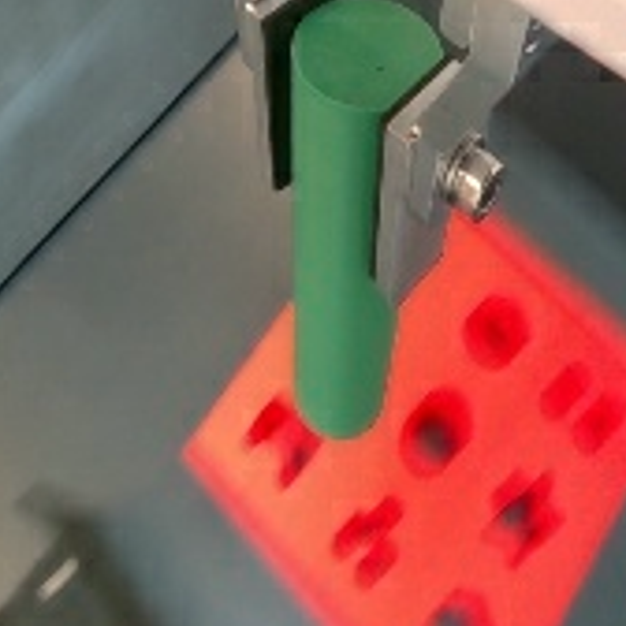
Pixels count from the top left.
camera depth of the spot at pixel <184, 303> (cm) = 48.0
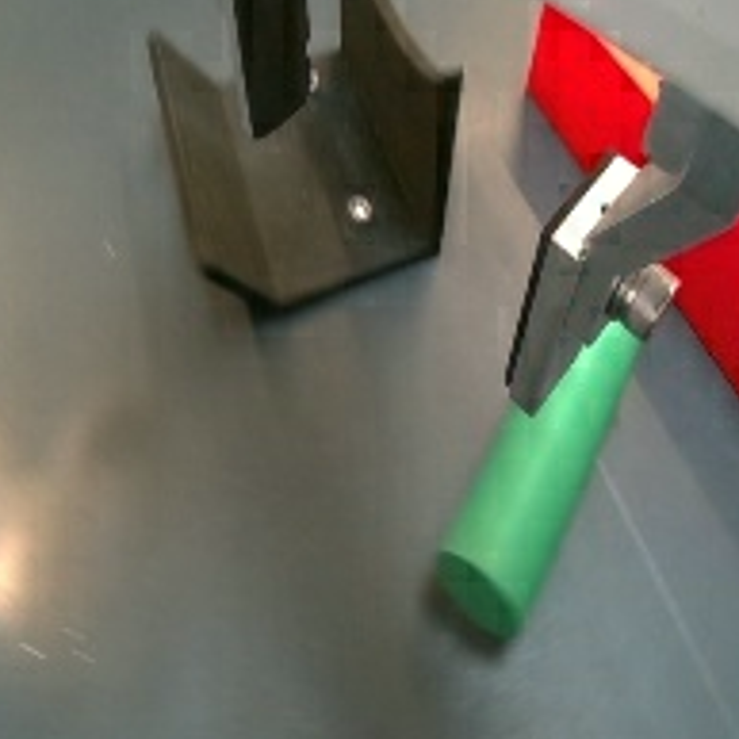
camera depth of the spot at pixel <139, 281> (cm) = 26.4
